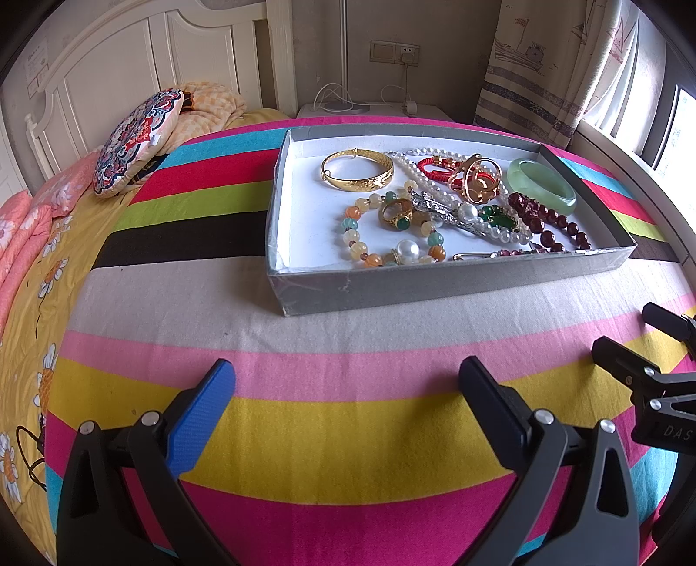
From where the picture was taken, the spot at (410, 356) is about 12 centimeters away.
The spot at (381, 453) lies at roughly 10 centimeters from the camera.
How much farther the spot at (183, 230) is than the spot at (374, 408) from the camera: 7 centimeters.
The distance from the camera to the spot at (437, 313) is 13 centimeters.
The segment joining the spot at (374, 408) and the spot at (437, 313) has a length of 6 centimeters.
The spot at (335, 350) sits 12 centimeters from the camera.
